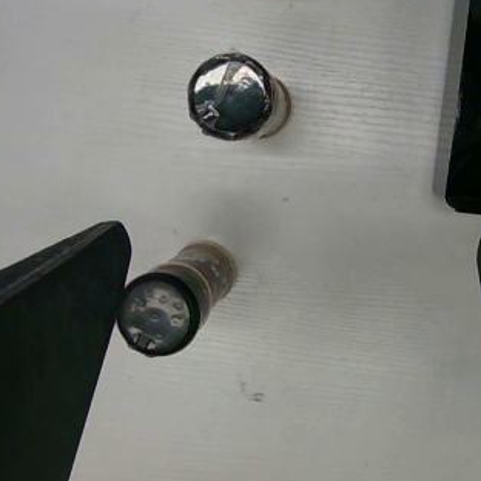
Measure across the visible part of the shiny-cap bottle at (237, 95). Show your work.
True span ~ 4.0 cm
Endpoints: (234, 53), (242, 139)
Span in the image = sqrt((242 - 234)**2 + (139 - 53)**2) = 86 px
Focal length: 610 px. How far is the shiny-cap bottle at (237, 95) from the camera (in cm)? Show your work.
Depth = focal length * true span / span in the image = 610 * 4.0 / 86 = 28.4 cm
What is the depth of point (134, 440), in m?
0.40
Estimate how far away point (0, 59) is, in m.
0.39
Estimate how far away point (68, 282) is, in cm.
11.5
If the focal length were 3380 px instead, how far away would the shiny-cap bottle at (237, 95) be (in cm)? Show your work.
Depth = focal length * true span / span in the image = 3380 * 4.0 / 86 = 157.2 cm
